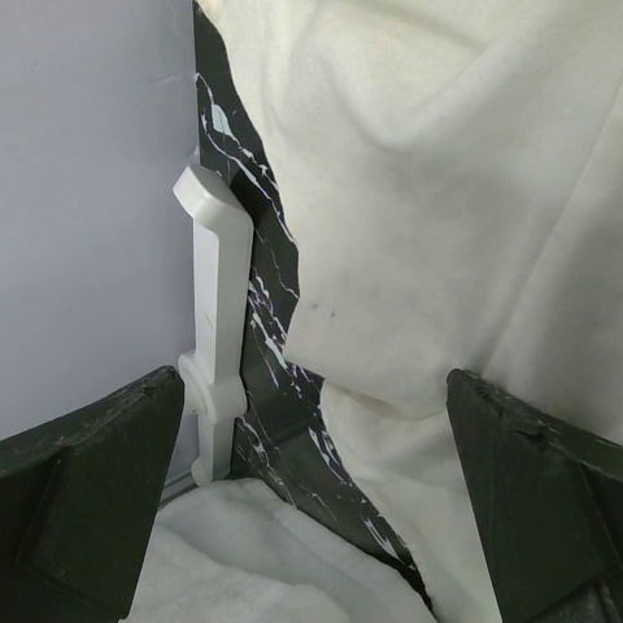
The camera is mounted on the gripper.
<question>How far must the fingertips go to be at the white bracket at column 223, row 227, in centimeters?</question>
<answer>10.8 centimeters</answer>
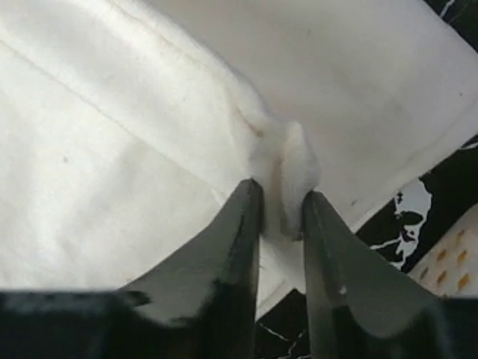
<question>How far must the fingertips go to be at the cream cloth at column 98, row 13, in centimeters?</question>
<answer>8.3 centimeters</answer>
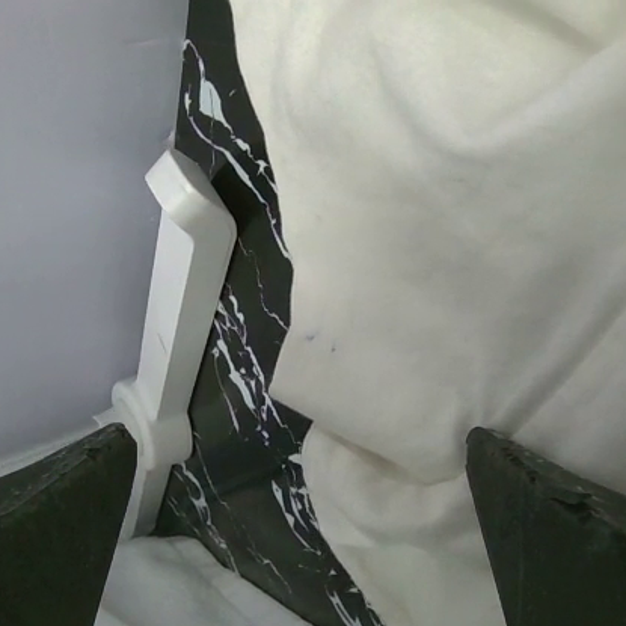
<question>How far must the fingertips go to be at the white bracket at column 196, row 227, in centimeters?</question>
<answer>10.6 centimeters</answer>
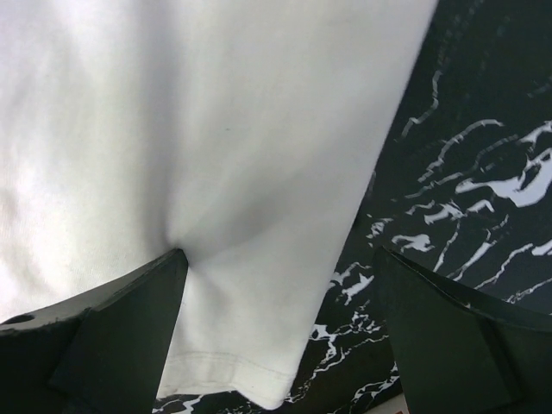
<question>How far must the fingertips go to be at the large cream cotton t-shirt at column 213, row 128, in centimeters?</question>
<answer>6.0 centimeters</answer>
